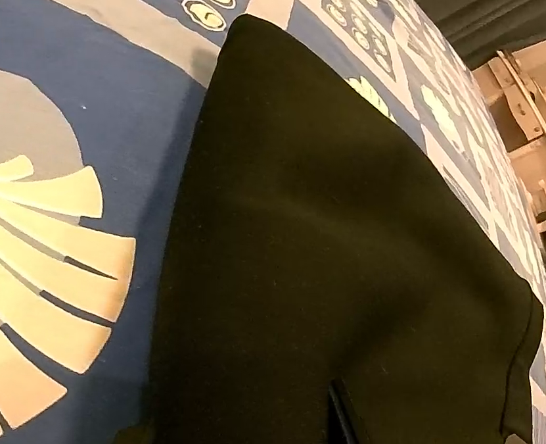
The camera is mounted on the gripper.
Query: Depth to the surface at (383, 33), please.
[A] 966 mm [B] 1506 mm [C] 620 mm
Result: [C] 620 mm
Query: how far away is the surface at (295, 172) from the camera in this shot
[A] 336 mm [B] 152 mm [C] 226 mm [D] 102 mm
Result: [B] 152 mm
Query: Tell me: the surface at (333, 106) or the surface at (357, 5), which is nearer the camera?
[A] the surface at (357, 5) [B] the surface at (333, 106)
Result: [B] the surface at (333, 106)
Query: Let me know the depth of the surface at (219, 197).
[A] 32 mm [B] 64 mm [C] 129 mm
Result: [C] 129 mm
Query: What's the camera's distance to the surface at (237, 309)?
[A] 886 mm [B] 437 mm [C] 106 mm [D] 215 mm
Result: [C] 106 mm
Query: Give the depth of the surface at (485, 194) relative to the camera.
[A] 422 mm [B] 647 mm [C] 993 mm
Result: [B] 647 mm
